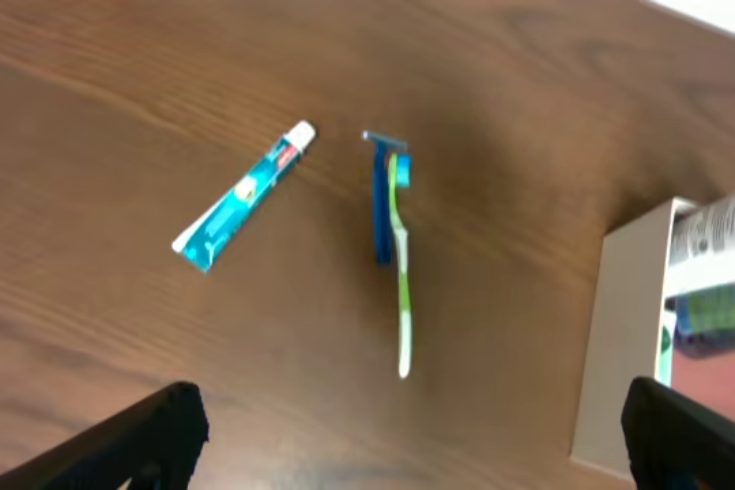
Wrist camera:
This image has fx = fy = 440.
What lateral offset do the fingertips have to make up to be aligned with the white cap at pixel (301, 135)? Use m. Roughly is fine. -> Looks like 0.09 metres left.
How far does the arm still need to advance before the fingertips are even with the toothpaste tube at pixel (202, 242)? Use m. Roughly is fine. -> That'd be 0.24 metres.
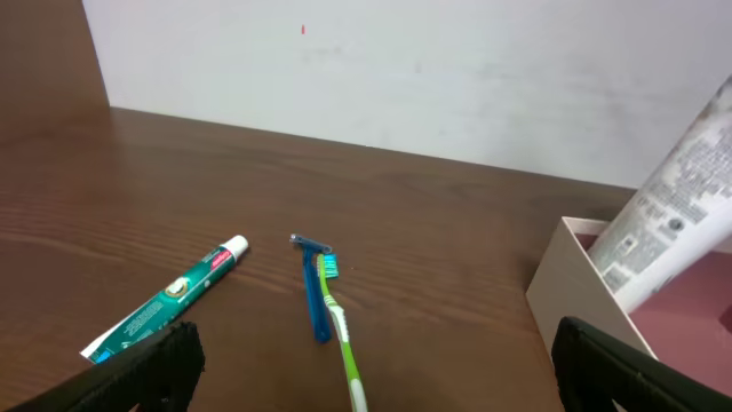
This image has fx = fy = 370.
What lateral offset do the fingertips have to make up to be aligned with the toothpaste tube at pixel (161, 309)? Use m. Roughly is fine. -> Looks like 0.16 metres left.
How far does the arm still need to advance before the fingertips are even with the white cap at pixel (237, 244)? Use m. Roughly is fine. -> That'd be 0.22 metres.
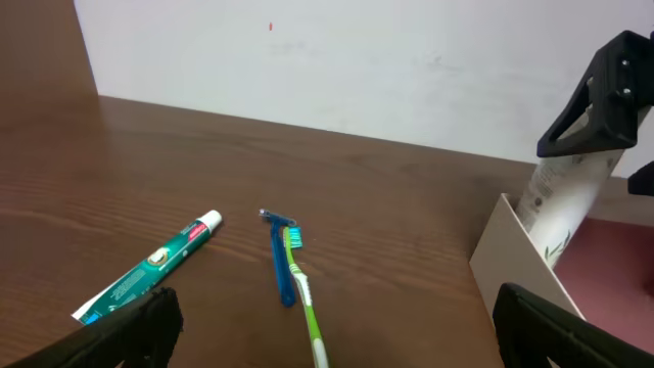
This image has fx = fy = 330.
What lateral offset do the fingertips have to make up to be aligned with the green toothbrush at pixel (291, 231)? Use m. Roughly is fine. -> Looks like 0.04 metres left.
How far does the arm still need to advance before the fingertips are even with the teal toothpaste tube at pixel (144, 276)? Use m. Roughly is fine. -> That'd be 0.15 metres.
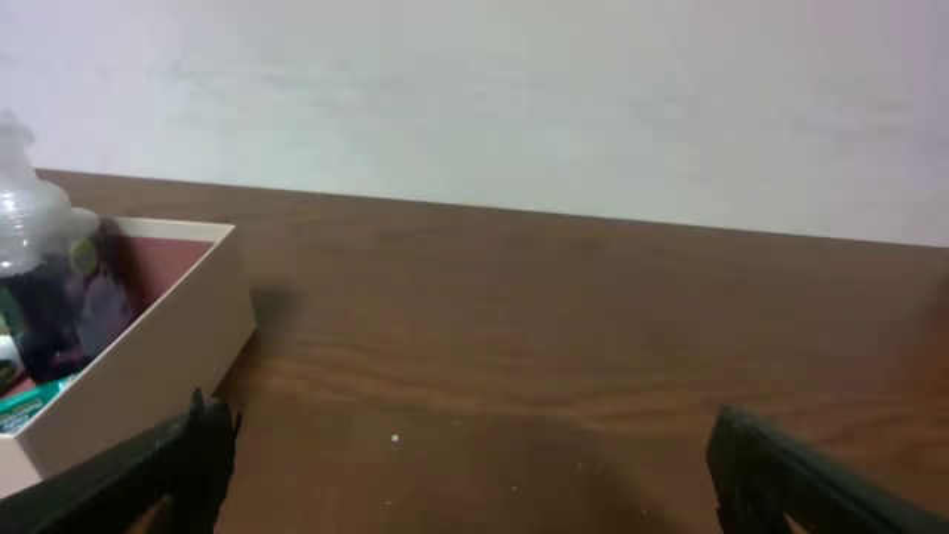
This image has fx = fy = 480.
What lateral offset do the fingertips have to make up to be aligned with the white cap at pixel (34, 200)? Use m. Roughly is fine. -> Looks like 0.26 metres left.
How far does the arm still need to advance before the fingertips are even with the white cap at pixel (34, 200)? Use m. Roughly is fine. -> That'd be 0.20 metres.
